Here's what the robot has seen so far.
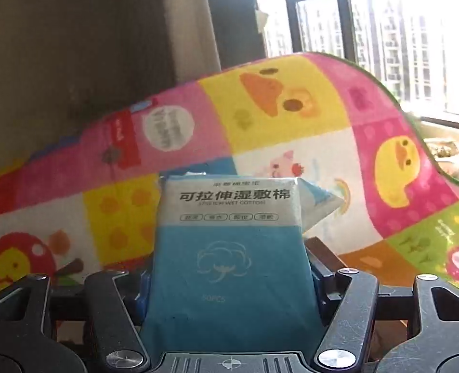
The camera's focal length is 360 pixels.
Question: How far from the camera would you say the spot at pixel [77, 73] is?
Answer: approx. 109.9 centimeters

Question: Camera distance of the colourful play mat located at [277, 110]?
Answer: approx. 51.2 centimeters

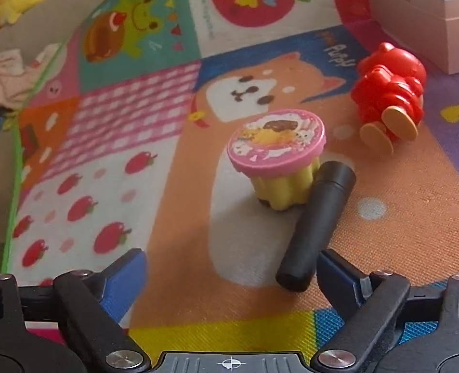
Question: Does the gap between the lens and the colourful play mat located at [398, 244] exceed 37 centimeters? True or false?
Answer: false

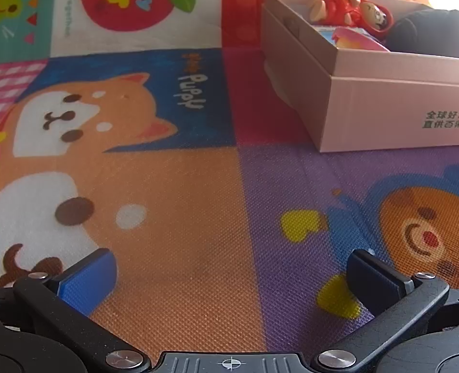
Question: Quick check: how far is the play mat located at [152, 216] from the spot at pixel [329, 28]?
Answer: approx. 22.6 centimeters

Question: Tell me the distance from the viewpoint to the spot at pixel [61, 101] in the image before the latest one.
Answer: approx. 51.5 centimeters

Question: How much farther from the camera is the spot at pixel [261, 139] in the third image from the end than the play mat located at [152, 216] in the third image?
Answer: 31.2 centimeters

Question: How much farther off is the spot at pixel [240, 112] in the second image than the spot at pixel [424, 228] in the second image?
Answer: approx. 15.7 centimeters

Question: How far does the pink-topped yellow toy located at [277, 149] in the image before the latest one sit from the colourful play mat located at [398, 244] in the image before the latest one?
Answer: approx. 8.1 centimeters

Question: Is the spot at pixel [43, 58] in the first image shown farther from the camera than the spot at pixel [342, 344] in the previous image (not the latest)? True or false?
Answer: true

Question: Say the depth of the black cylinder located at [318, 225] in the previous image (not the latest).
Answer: approx. 17.1 centimeters

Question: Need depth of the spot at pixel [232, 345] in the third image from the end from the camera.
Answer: approx. 9.5 centimeters

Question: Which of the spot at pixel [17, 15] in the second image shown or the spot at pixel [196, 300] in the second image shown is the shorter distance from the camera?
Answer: the spot at pixel [196, 300] in the second image shown

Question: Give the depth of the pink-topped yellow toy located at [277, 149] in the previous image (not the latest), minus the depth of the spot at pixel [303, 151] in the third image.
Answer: -3.6 centimeters

